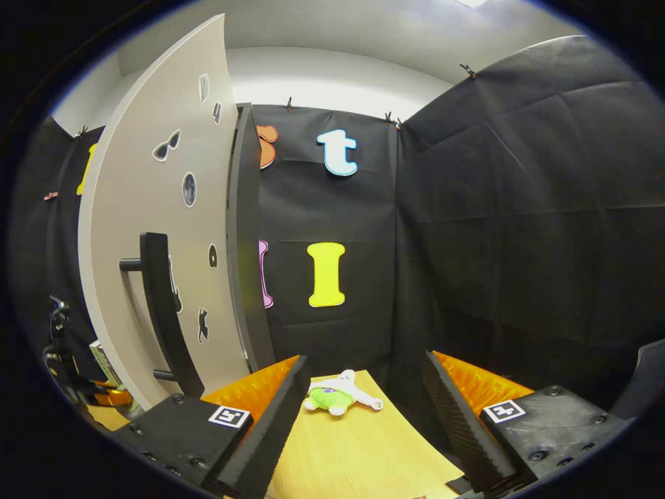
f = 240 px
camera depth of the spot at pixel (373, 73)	1148 mm
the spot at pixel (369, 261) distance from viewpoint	1073 mm
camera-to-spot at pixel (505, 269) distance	543 mm
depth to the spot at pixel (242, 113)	418 mm
